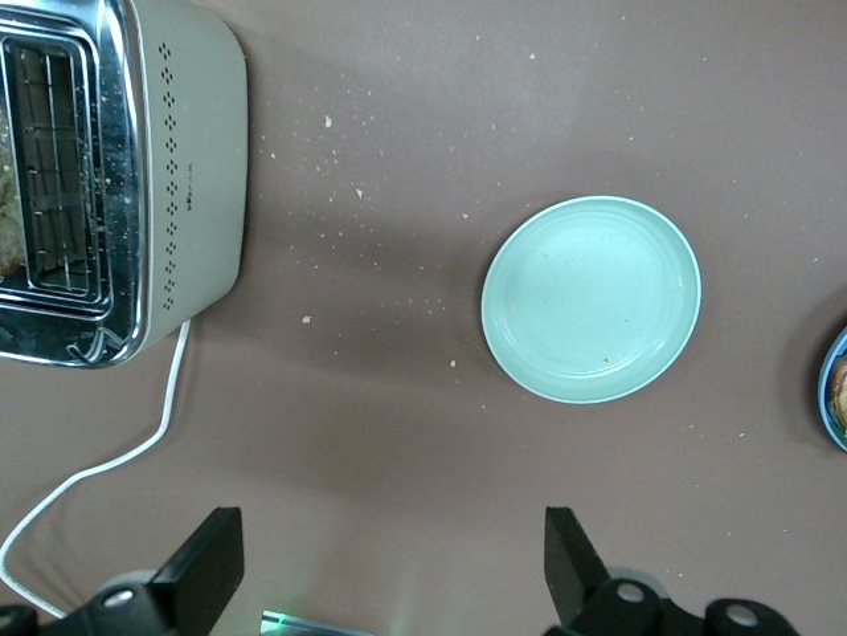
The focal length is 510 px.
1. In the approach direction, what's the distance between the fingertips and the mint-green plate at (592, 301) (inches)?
About 12.9 inches.
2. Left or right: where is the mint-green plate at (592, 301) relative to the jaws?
Right, no doubt.
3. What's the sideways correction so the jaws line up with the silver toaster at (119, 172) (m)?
0.165 meters to the left or so.
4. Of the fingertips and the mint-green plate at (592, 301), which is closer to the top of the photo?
The mint-green plate at (592, 301) is nearer the top of the photo than the fingertips.
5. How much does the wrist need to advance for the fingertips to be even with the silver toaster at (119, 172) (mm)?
The silver toaster at (119, 172): 136 millimeters.
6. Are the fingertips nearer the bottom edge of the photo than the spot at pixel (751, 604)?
No.
